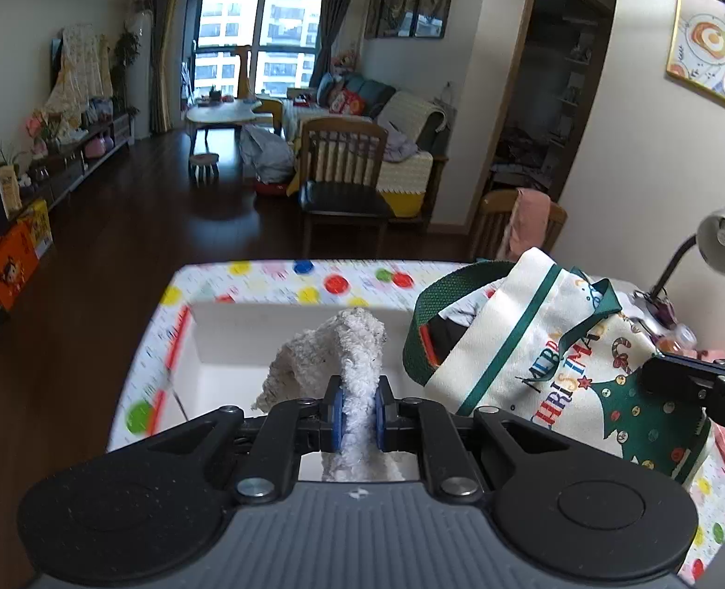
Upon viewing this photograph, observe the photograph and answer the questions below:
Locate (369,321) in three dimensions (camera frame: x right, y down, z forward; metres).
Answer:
(0.003, 0.012, 0.150)

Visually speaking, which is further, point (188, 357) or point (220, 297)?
point (220, 297)

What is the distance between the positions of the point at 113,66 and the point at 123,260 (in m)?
2.785

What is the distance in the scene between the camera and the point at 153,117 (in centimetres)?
341.3

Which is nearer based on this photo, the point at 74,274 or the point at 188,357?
the point at 188,357

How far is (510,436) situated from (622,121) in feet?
4.297

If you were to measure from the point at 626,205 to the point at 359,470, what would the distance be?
1237mm

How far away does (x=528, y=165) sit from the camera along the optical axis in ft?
10.143

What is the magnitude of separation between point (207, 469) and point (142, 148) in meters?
4.245

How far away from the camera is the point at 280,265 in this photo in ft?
2.001

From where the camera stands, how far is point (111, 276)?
4.997ft

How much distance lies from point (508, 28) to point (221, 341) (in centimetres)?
223.8

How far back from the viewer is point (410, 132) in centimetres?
193.4

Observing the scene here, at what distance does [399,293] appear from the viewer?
1.978 ft

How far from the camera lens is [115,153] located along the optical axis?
293.8cm

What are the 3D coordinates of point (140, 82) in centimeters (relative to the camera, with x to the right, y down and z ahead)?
(-262.8, -255.2, 297.0)

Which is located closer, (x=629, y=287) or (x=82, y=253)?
(x=629, y=287)

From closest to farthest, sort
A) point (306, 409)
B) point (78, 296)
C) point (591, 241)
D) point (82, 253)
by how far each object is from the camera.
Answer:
point (306, 409), point (591, 241), point (78, 296), point (82, 253)

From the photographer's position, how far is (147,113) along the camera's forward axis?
3306mm

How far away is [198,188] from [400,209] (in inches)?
62.88

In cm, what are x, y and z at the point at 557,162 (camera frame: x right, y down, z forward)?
(179.3, -121.3, 268.1)

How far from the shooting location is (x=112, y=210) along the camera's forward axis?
203.6 cm

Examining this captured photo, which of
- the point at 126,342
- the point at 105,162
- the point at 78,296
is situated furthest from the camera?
the point at 105,162
